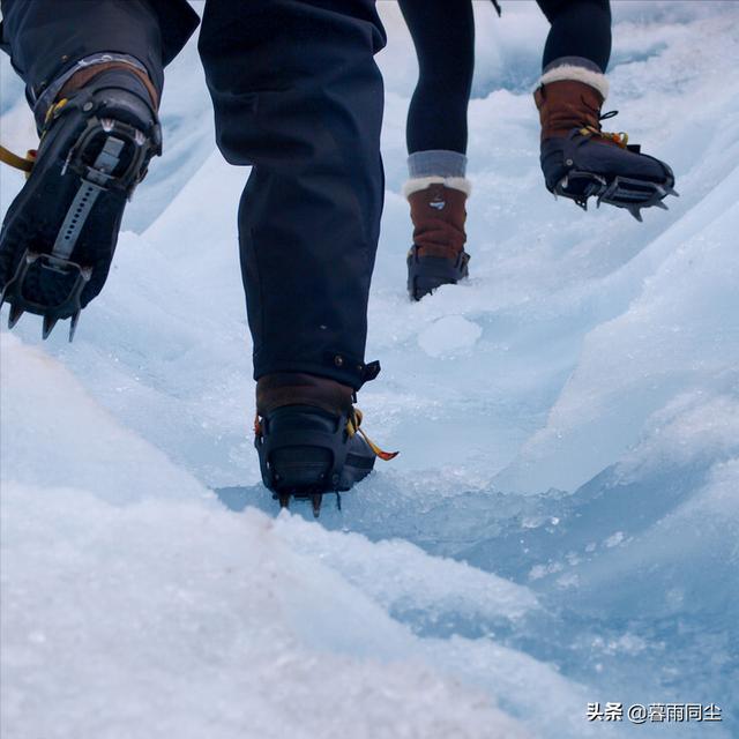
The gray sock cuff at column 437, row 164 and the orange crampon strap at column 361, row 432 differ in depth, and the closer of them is the orange crampon strap.
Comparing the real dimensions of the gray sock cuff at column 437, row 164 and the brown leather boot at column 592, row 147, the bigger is the brown leather boot.
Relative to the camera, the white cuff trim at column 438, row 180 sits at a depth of nine feet.
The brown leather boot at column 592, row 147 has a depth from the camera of eight feet.
